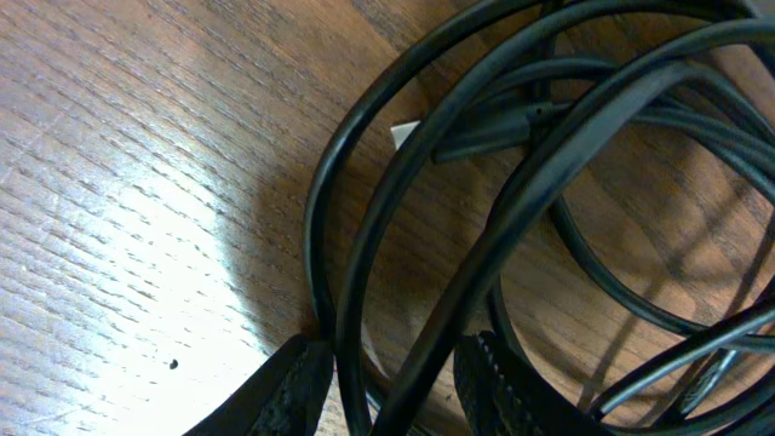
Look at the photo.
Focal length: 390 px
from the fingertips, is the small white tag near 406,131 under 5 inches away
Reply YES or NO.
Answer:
YES
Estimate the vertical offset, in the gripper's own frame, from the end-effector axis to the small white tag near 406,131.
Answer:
up 2.0 inches
